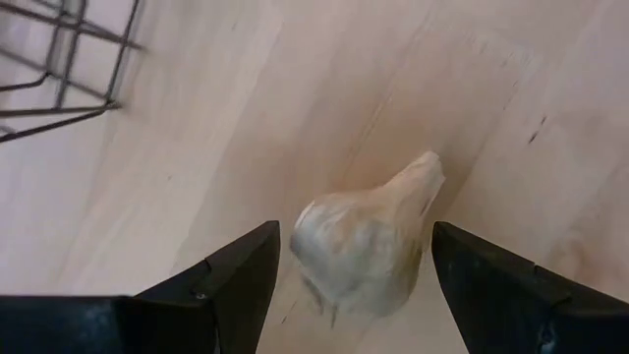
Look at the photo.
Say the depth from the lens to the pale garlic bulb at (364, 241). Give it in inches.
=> The pale garlic bulb at (364, 241) sits about 4.0 in away.
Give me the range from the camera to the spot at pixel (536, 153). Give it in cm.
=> That's 13.0 cm.
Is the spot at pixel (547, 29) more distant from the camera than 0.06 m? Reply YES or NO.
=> YES
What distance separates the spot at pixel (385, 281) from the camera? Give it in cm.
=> Close to 10.4 cm.
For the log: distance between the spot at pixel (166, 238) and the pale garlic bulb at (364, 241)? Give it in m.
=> approx 0.103 m
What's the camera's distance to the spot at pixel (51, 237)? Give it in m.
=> 0.155 m, roughly.
